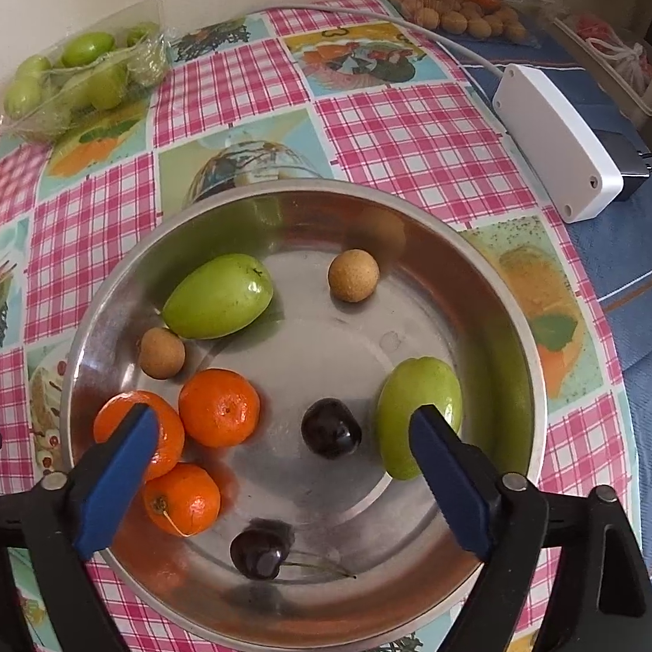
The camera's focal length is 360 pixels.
> The green fruit at (227, 292) — how wide is it in reality, in centimeters?
3.6 cm.
> Need to know how long the green fruit at (227, 292) is before moving on. Measure in centimeters.
5.6 cm.
> depth of the green fruit at (227, 292)
Measure in centimeters.
16.4 cm.
> Does the dark cherry at (331, 430) or the steel bowl at (441, 303) sit farther from the camera?
The steel bowl.
